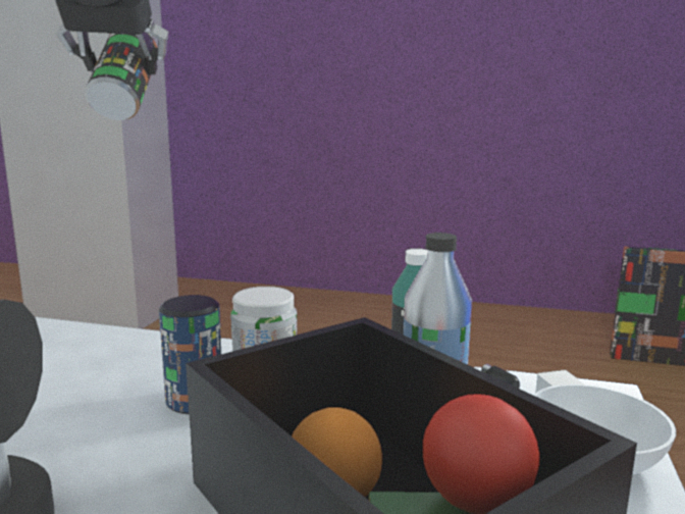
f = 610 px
Query: So how far away from us is the can located at 118,78 in this picture (inches)? Roughly is fine. Return JSON.
Result: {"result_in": 29}
Query: So how far away from us is the surface at 164,134 in this picture (inches)? Roughly is fine. Return JSON.
Result: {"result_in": 107}
Query: So how far away from us is the surface at 236,442 in this picture (inches)? Roughly is fine. Return JSON.
Result: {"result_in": 18}
Query: So how far away from us is the surface at 319,404 in this picture (inches)? Roughly is fine. Return JSON.
Result: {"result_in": 24}
Query: So how far away from us is the surface at 226,330 in this picture (inches)? Roughly is fine. Return JSON.
Result: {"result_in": 105}
Query: So how far away from us is the surface at 469,370 in this picture (inches)? Roughly is fine. Return JSON.
Result: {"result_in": 21}
Query: Work out how far the can located at 118,78 is from the surface at 236,442. In inches, please. Roughly is fine. Return JSON.
Result: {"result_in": 19}
Query: Distance from the surface at 16,39 to the surface at 469,370 (inches)? Roughly is fine. Return JSON.
Result: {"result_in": 101}
